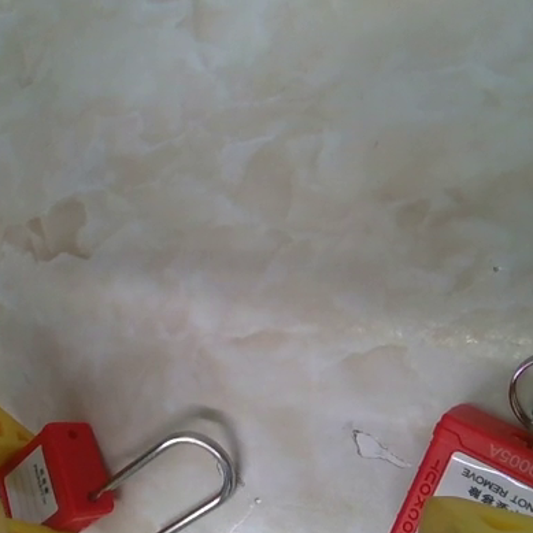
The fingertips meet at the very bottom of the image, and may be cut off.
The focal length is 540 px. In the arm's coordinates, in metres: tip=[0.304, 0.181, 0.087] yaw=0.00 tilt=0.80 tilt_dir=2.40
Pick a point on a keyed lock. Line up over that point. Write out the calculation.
Keyed lock: at (481, 459)
Spot straight below the gripper: (373, 453)
Gap right in the picture ≈ 0.032 m
Gap up in the picture ≈ 0.006 m
Picture right, in the arm's axes = (cos(yaw), sin(yaw)) = (cos(0.00), sin(0.00)) = (1.000, 0.000)
Picture up, in the arm's axes = (-sin(yaw), cos(yaw)) = (0.000, 1.000)
Move = gap right * picture right + gap up * picture up = 0.032 * (1.000, 0.000) + 0.006 * (0.000, 1.000) = (0.032, 0.006) m
New position = tip + move = (0.304, 0.181) + (0.032, 0.006) = (0.336, 0.187) m
Distance to move = sqrt(0.032^2 + 0.006^2) = 0.033 m
Lined up to begin with (within 0.02 m)? 0.033 >= 0.02, so no
